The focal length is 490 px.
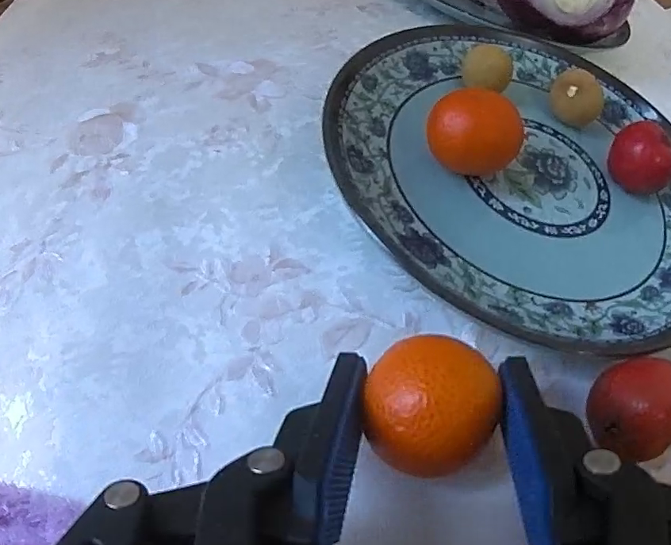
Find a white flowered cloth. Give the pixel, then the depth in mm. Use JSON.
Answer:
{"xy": [91, 194], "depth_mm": 160}

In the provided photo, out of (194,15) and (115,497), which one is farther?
(194,15)

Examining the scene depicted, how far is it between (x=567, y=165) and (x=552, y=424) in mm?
137

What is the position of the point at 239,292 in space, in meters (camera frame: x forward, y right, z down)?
(0.145, -0.029, 0.006)

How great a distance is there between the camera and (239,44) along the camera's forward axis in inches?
8.54

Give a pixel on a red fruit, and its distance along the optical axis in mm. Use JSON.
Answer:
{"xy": [638, 407], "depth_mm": 105}

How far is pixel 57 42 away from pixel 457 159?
222 millimetres

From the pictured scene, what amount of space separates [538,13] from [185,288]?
216mm

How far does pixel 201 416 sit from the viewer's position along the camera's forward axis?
124mm

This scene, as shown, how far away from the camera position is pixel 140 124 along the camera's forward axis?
0.180 m

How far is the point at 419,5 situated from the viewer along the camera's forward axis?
0.846 feet

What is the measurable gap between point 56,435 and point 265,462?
0.246ft

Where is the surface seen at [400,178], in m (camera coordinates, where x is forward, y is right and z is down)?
(0.168, 0.023, -0.033)

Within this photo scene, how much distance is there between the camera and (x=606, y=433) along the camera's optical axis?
11.1 cm

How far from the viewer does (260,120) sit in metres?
0.186

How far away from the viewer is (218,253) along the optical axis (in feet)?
0.497

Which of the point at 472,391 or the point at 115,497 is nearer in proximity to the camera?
the point at 115,497

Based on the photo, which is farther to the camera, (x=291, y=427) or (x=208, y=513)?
(x=291, y=427)

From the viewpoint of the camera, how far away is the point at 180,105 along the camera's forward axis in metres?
0.188
